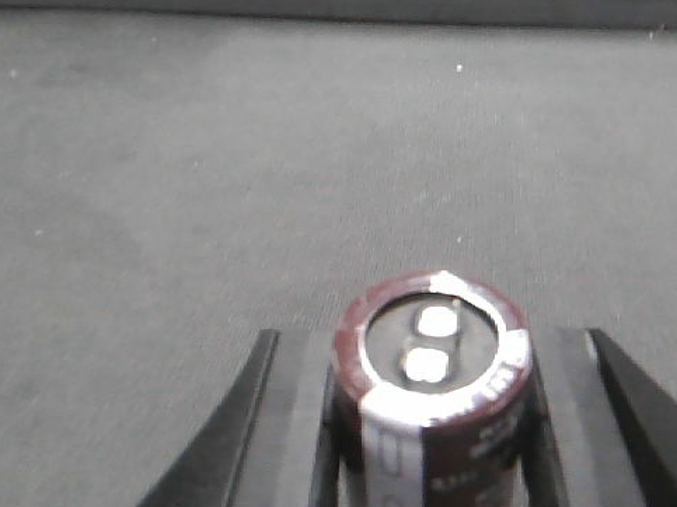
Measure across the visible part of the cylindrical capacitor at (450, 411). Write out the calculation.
Actual span ≈ 2.5 cm
Opposite edges: (338, 411), (524, 411)
Span in pixels = 524 - 338 = 186 px
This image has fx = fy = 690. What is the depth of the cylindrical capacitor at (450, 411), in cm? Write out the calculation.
Distance from the camera = focal length · actual span / span in pixels = 690 · 2.5 / 186 = 9.3 cm
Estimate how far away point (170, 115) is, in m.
0.569
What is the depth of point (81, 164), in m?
0.501
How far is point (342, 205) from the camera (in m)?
0.466
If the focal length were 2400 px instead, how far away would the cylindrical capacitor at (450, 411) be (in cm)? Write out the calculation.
Distance from the camera = focal length · actual span / span in pixels = 2400 · 2.5 / 186 = 32.3 cm
